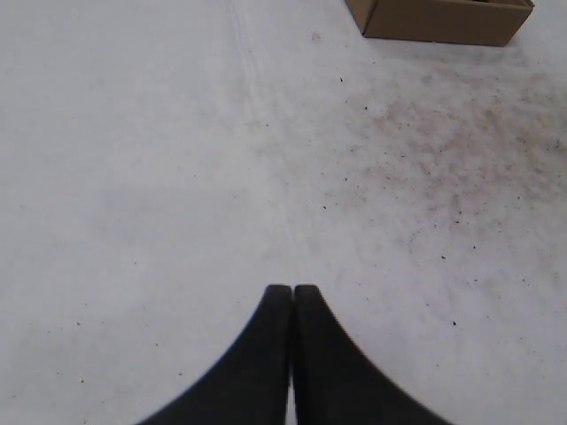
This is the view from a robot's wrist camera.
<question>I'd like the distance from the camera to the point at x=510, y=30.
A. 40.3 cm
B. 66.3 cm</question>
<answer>A</answer>
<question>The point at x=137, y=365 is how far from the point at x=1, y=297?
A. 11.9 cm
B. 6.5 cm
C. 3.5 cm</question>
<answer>B</answer>
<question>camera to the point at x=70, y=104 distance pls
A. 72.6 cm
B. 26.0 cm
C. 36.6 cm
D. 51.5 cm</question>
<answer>B</answer>
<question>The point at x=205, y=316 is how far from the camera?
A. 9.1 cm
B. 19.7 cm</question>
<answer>B</answer>
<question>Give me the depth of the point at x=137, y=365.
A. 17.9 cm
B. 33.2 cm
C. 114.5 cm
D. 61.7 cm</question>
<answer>A</answer>
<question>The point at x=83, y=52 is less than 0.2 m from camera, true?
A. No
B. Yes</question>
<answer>A</answer>
